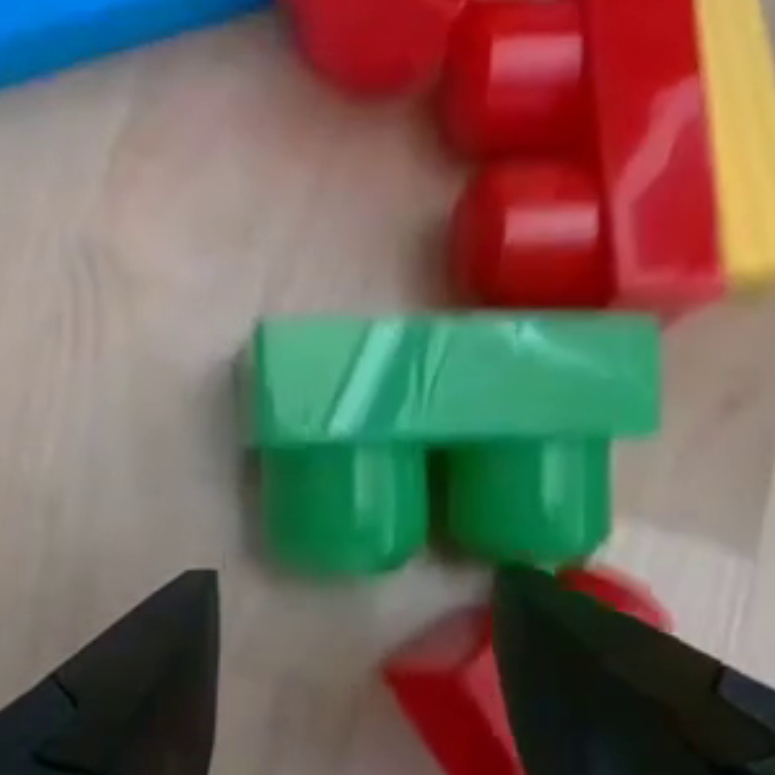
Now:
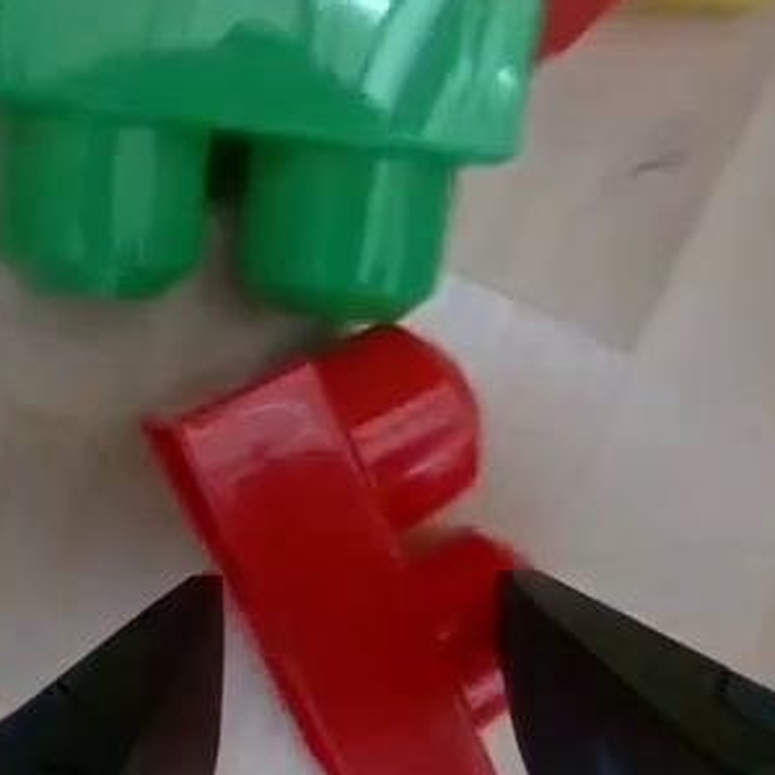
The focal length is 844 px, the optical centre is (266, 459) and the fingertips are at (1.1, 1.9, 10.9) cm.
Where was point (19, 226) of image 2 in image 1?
[292, 534]
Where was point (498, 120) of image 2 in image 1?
[644, 405]
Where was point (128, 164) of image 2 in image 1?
[369, 479]
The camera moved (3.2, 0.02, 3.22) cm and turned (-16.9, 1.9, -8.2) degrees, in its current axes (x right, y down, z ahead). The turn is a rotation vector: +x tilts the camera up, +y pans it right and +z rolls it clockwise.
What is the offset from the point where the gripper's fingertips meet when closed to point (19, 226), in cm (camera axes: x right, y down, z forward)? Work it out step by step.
In image 1: (292, 534)
Lens distortion: small
With the camera's turn undone = (292, 534) rotated by (16.9, -1.9, 8.2) degrees = (271, 284)
Shift in x = 271 − 19 = 252 px
Pixels from centre = 271 − 266 = 5 px
Depth = (focal length × move right − pixels from centre × move ahead) / shift = (844 × 3.2 − 5 × 3.22) / 252 = (2700.8 − 16.1) / 252 = 2684.7 / 252 = 10.7 cm
Right of the camera = (x − centre x) × depth / focal length = (19 − 266) × 10.7 / 844 = -3.1 cm
Down from the camera = (y − centre y) × depth / focal length = (226 − 459) × 10.7 / 844 = -3.0 cm
Offset = (right, down, depth) − fingertips = (-3.1, -3.0, 10.7) − (1.1, 1.9, 10.9) = (-4.2, -4.9, -0.2) cm
Between the fingers? no
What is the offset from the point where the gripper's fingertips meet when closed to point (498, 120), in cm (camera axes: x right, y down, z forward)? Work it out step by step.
In image 1: (644, 405)
Lens distortion: small
With the camera's turn undone = (644, 405) rotated by (16.9, -1.9, 8.2) degrees = (653, 203)
Shift in x = 653 − 498 = 155 px
Pixels from centre = 653 − 266 = 387 px
Depth = (focal length × move right − pixels from centre × move ahead) / shift = (844 × 3.2 − 387 × 3.22) / 155 = (2700.8 − 1246.14) / 155 = 1454.66 / 155 = 9.4 cm
Right of the camera = (x − centre x) × depth / focal length = (498 − 266) × 9.4 / 844 = 2.6 cm
Down from the camera = (y − centre y) × depth / focal length = (120 − 459) × 9.4 / 844 = -3.8 cm
Offset = (right, down, depth) − fingertips = (2.6, -3.8, 9.4) − (1.1, 1.9, 10.9) = (1.5, -5.7, -1.5) cm
Between the fingers? no
